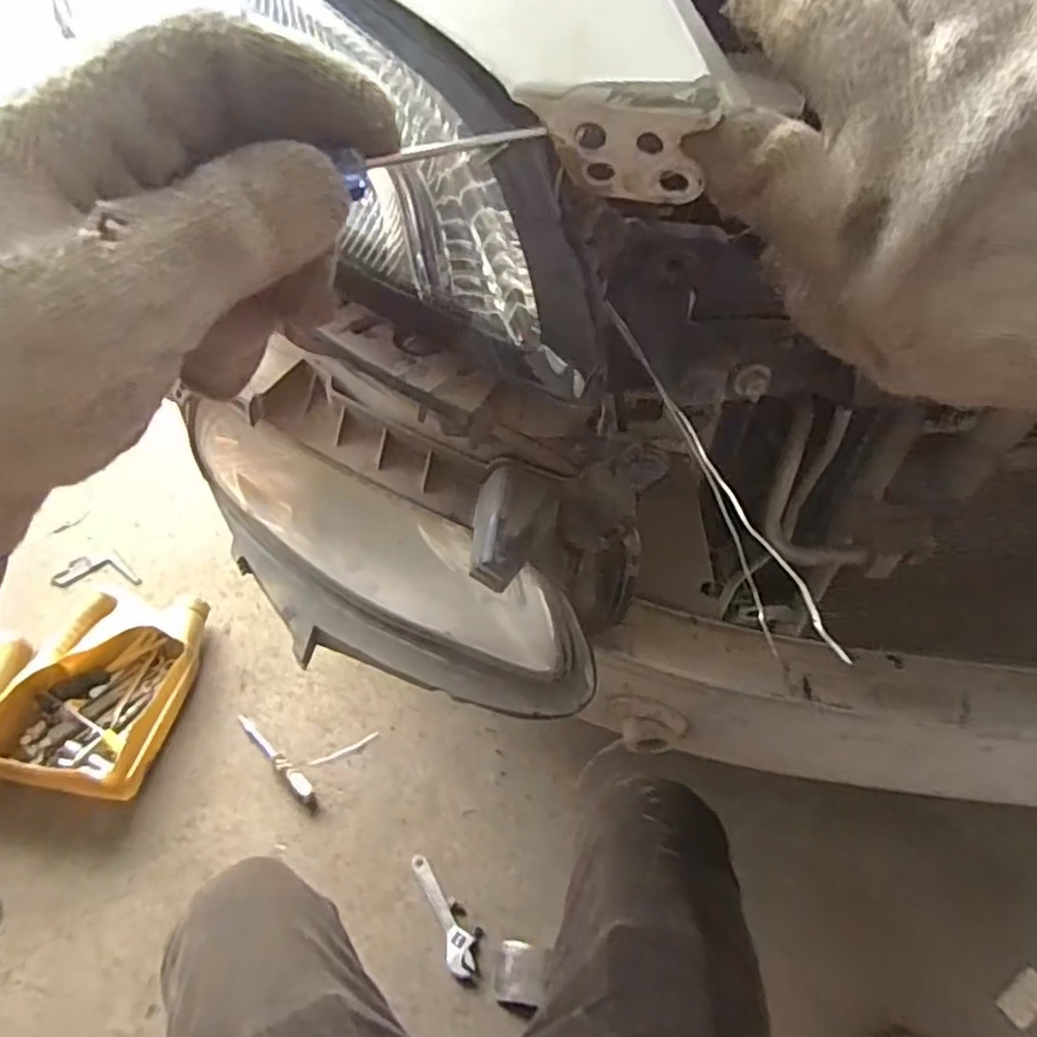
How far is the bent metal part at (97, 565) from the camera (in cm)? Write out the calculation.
Edge pixels: (50, 582), (140, 578)
Physical span parallel to the image plane ≈ 15.3 cm
Span in pixels = sqrt((140 - 50)^2 + (582 - 578)^2) = 90 px
Focal length ≈ 680 px
Distance = focal length * physical span / span in pixels = 680 * 15.3 / 90 = 115.6 cm
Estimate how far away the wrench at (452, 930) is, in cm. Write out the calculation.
Edge pixels: (421, 855), (467, 983)
Physical span parallel to the image plane ≈ 16.9 cm
Span in pixels = sqrt((467 - 421)^2 + (983 - 855)^2) = 136 px
Distance = focal length * physical span / span in pixels = 680 * 16.9 / 136 = 84.5 cm
